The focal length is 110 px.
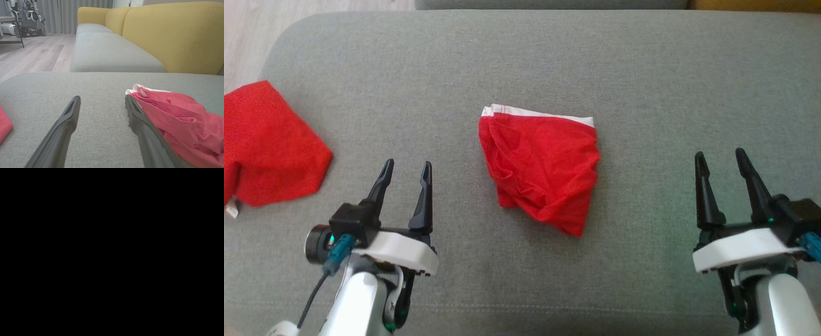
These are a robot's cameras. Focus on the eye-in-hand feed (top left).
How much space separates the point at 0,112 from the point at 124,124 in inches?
9.65

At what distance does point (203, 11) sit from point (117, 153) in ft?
2.47

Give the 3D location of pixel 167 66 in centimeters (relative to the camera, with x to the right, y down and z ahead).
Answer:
(35.2, -11.3, 76.5)

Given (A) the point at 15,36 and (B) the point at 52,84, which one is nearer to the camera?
(B) the point at 52,84

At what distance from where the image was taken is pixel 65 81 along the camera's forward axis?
14.17 inches

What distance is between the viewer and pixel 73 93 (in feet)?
0.99

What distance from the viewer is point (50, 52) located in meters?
1.72

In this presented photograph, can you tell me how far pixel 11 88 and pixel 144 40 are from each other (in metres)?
1.00

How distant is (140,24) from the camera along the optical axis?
1.13 meters

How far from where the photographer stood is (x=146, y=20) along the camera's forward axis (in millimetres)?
1013

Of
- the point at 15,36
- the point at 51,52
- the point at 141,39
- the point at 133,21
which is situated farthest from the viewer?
the point at 15,36

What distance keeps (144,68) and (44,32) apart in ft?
10.23

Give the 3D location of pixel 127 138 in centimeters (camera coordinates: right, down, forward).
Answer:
(2.9, 10.1, 20.6)

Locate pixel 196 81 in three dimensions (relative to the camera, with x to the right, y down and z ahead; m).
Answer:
(0.312, -0.008, 0.441)

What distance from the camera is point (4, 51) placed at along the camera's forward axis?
62.43 inches

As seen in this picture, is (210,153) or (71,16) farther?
(71,16)

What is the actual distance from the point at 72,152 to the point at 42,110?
0.405ft

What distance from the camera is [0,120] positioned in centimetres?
18.0

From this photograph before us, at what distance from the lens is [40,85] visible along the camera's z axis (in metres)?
0.32

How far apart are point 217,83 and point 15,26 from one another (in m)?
3.53

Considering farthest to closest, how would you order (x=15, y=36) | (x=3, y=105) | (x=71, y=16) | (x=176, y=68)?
(x=71, y=16)
(x=15, y=36)
(x=176, y=68)
(x=3, y=105)

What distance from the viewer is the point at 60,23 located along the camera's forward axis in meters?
3.23

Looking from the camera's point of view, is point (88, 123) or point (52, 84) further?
point (52, 84)
